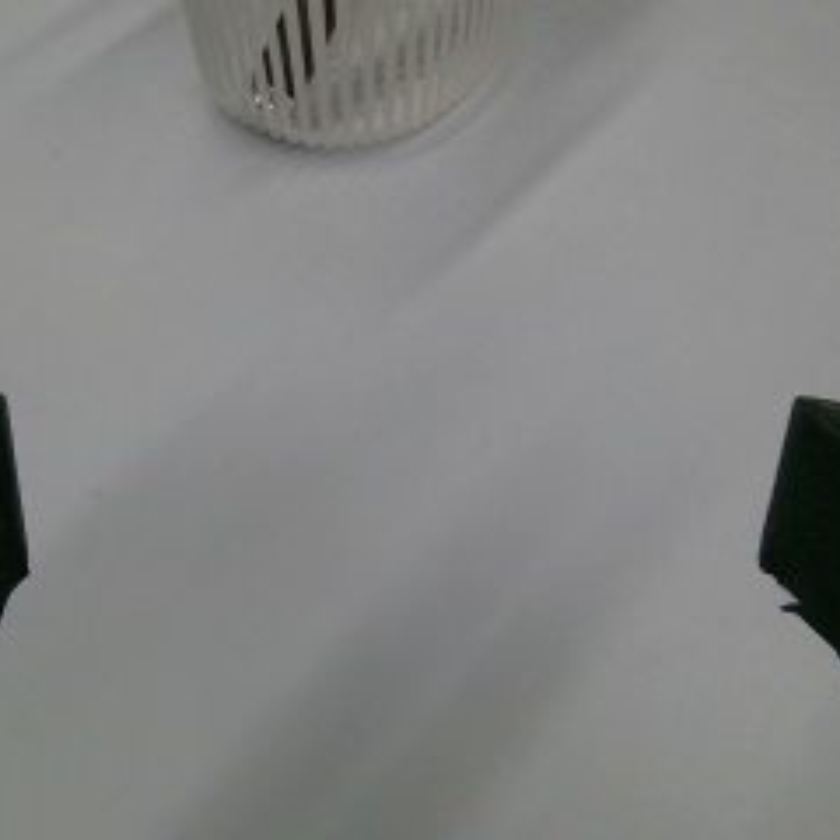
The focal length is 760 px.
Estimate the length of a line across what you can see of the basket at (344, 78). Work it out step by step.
True size ≈ 10.6 cm
Edges: (204, 75), (491, 75)
Apparent size = 491 - 204 = 287 px
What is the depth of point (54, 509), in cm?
21.2
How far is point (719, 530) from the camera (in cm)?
20.3
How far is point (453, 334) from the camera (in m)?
0.234
